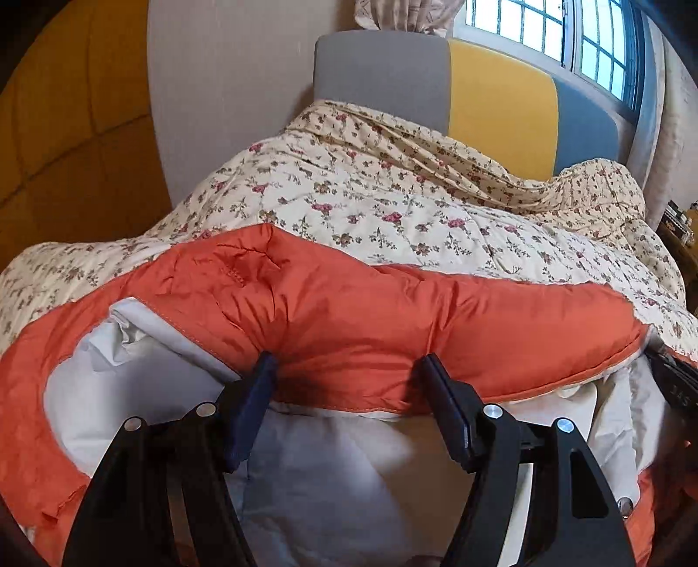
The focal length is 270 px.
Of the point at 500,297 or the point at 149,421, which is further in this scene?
the point at 500,297

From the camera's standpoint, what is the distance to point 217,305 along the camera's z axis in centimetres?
10.8

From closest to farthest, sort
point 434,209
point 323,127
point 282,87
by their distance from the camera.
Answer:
point 434,209, point 323,127, point 282,87

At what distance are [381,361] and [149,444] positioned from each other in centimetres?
9.1

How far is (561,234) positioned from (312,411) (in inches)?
21.70

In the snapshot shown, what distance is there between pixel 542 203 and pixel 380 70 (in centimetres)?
58.1

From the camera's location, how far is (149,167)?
99.3cm

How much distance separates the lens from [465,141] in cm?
60.3

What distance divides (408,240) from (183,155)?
1323 millimetres

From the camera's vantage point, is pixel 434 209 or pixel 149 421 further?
pixel 434 209

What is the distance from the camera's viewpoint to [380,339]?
0.349 ft

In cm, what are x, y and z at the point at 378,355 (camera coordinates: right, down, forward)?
(1.2, 2.5, 10.7)

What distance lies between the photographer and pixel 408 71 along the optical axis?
0.530 meters

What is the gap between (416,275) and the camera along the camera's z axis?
13.3 cm

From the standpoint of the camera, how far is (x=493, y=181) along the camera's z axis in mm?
586

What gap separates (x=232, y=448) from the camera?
6.1 cm

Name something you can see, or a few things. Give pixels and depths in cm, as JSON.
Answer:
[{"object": "orange jacket", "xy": [349, 313], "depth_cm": 10.8}]

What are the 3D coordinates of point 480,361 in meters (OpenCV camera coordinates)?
(0.058, 0.030, 0.106)
